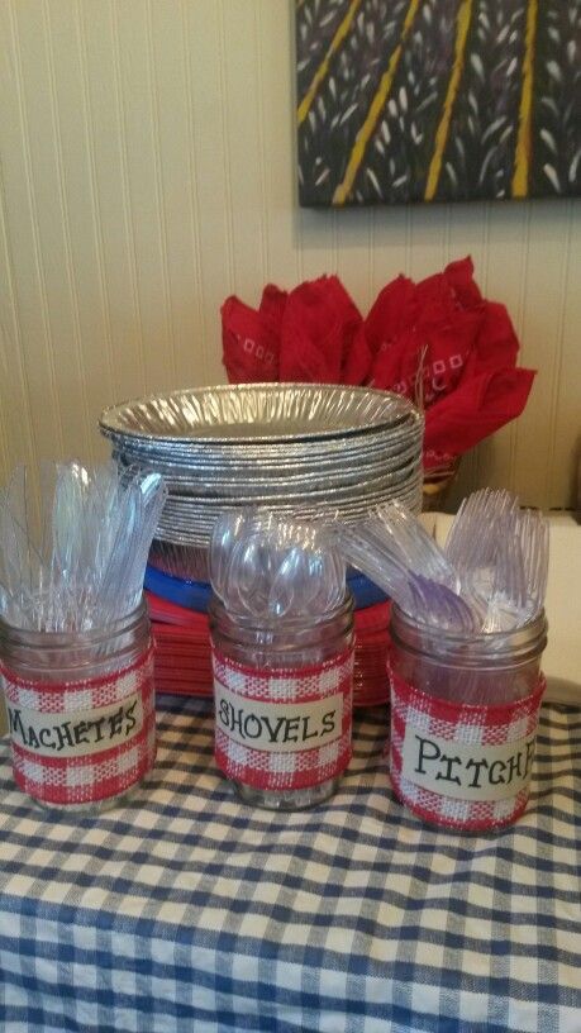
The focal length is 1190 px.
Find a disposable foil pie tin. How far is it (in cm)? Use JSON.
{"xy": [270, 452], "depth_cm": 80.1}
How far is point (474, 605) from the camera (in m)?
0.699
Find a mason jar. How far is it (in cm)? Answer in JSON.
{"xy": [465, 719], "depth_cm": 68.4}
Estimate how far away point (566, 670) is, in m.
0.839
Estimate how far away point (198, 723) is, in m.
0.827
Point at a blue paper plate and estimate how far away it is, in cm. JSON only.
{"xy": [203, 590], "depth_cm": 84.2}
